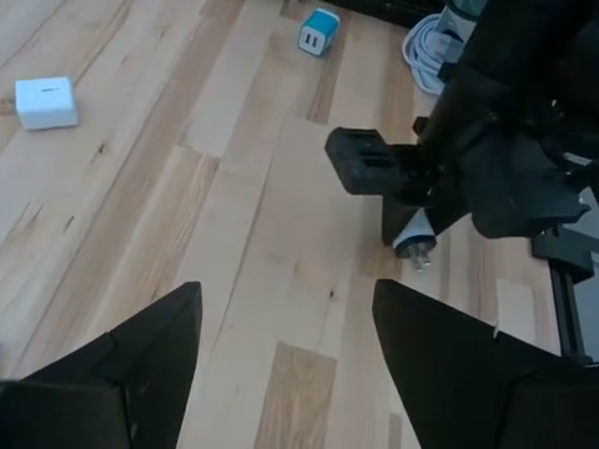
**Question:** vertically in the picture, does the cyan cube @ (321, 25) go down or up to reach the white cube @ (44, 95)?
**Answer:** Down.

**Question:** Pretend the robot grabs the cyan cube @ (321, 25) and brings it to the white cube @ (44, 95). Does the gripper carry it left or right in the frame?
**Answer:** Left.

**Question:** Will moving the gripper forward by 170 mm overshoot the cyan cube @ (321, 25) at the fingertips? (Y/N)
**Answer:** N.

